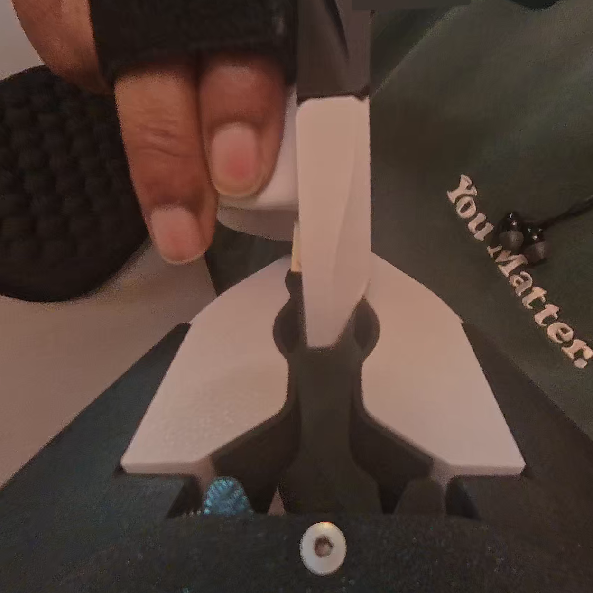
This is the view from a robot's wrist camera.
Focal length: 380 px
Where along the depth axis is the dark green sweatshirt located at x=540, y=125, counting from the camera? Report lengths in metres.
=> 0.209 m
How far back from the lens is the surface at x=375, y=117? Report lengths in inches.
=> 10.5 in
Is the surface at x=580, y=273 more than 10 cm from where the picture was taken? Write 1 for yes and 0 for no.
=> 1
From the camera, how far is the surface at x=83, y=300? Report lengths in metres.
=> 0.259 m
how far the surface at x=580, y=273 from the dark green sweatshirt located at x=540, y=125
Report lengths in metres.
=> 0.090 m
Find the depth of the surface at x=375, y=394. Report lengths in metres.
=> 0.075 m
